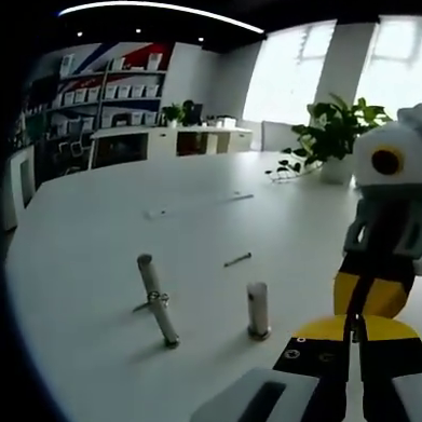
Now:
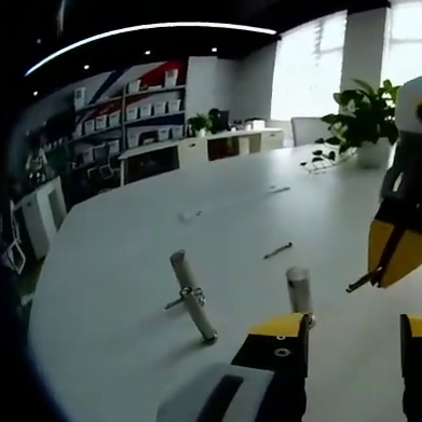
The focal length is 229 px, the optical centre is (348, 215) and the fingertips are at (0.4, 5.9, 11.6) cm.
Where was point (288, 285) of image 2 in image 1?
[248, 298]
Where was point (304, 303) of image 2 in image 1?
[262, 316]
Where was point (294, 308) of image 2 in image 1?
[252, 320]
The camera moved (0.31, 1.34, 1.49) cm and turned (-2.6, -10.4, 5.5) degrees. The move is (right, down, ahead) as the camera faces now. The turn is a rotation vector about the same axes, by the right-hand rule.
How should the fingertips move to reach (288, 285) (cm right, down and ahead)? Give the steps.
Match in image 1: (248, 298)
Lens distortion: too large to triangulate
Estimated depth ≈ 18.2 cm
Right of the camera ≈ -5.1 cm
Down from the camera ≈ 5.9 cm
Offset = (right, down, depth) - fingertips = (-5.1, 5.9, 18.2) - (0.4, 5.9, 11.6) = (-5.5, 0.0, 6.6) cm
If I closed now, would that point be between the fingertips? no
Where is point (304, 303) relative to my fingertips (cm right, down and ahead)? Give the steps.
Match in image 1: (262, 316)
Lens distortion: too large to triangulate
Estimated depth ≈ 19.1 cm
Right of the camera ≈ -3.9 cm
Down from the camera ≈ 7.9 cm
Offset = (right, down, depth) - fingertips = (-3.9, 7.9, 19.1) - (0.4, 5.9, 11.6) = (-4.3, 2.0, 7.5) cm
If I closed now, would that point be between the fingertips? no
